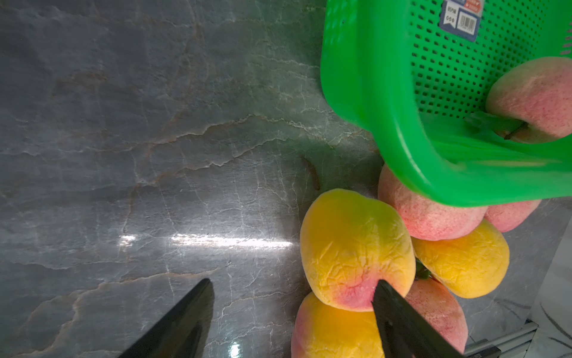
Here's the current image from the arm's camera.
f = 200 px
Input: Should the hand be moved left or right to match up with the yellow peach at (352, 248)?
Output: My answer: right.
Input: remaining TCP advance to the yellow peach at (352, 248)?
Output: The yellow peach at (352, 248): 2 centimeters.
